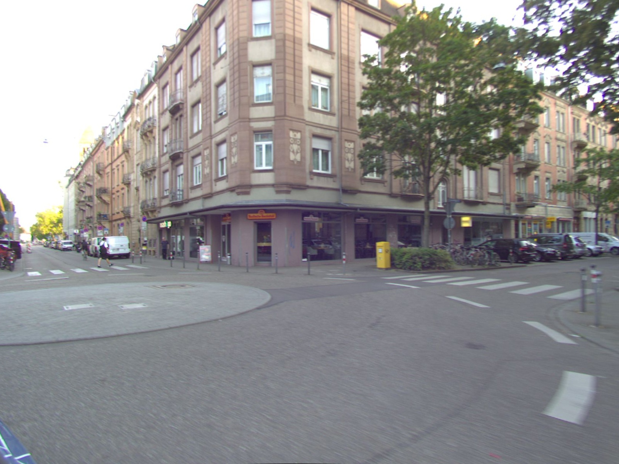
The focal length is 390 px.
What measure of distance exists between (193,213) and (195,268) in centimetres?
360

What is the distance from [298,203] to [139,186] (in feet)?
78.5

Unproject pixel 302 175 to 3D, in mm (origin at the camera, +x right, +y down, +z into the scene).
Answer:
(-396, -2956, 20838)

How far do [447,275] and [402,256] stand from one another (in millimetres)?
2582

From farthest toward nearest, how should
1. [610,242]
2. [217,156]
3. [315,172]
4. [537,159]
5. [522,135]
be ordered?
[537,159] > [610,242] > [217,156] > [315,172] > [522,135]

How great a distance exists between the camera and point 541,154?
38.3m

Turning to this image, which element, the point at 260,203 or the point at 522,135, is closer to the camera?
the point at 522,135

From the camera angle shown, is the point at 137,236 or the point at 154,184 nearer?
the point at 154,184

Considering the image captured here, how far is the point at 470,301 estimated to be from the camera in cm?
933

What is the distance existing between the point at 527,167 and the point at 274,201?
27022 millimetres

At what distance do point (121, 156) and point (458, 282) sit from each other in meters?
43.4

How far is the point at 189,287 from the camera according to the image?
36.0 ft

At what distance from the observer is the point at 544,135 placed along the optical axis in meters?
38.8

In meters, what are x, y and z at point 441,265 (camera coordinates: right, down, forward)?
(6.23, 1.56, 18.47)

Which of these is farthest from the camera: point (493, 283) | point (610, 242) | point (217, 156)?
point (610, 242)

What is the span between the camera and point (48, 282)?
14.8 metres

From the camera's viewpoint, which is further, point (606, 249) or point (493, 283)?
point (606, 249)

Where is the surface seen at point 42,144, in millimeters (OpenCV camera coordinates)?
(-19807, -6327, 27968)

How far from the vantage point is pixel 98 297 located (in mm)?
8684

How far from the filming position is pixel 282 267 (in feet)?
66.0

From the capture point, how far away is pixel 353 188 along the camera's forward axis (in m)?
23.1

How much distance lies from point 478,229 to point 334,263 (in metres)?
20.3

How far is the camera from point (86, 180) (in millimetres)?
63943
